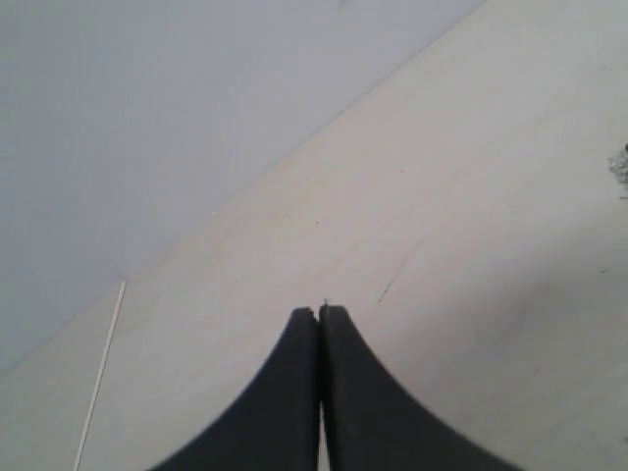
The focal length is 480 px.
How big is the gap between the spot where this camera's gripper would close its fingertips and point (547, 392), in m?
0.194

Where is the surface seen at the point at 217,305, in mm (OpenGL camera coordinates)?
(-103, -100, -524)

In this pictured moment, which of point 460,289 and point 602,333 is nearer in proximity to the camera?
point 602,333

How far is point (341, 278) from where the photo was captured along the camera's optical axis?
0.425 meters

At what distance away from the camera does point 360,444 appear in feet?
0.209

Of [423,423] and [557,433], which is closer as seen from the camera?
[423,423]

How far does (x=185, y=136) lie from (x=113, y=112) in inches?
3.59

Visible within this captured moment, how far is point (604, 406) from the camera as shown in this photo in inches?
9.30

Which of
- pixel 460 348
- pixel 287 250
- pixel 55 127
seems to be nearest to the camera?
pixel 460 348

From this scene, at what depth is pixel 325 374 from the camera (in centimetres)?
9.5

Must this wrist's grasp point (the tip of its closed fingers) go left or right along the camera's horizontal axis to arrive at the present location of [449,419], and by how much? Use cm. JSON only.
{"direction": "right", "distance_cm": 7.7}

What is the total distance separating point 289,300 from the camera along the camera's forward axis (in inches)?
17.69

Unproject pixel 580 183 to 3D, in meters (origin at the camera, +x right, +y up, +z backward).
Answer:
(0.186, 0.021, -0.338)

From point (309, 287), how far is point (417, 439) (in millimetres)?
383

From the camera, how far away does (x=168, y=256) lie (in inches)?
27.66

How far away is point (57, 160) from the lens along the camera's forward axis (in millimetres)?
619

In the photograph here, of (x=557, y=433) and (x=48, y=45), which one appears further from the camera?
(x=48, y=45)

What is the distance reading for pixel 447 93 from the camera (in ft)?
1.752

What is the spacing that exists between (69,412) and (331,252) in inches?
14.50

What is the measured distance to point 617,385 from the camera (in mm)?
239

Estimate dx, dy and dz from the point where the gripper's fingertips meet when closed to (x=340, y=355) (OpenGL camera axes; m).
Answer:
(0.004, 0.005, 0.029)

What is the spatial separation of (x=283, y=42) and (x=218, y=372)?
0.400 meters

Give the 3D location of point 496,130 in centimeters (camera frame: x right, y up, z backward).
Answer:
(16.5, 7.4, -43.6)

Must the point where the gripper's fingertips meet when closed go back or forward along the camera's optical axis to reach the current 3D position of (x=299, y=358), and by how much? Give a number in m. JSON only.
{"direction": "back", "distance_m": 0.029}

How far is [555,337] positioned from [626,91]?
0.705 feet

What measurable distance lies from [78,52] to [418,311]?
480mm

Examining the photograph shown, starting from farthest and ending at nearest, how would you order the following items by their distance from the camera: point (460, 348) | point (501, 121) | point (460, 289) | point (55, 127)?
point (55, 127)
point (501, 121)
point (460, 289)
point (460, 348)
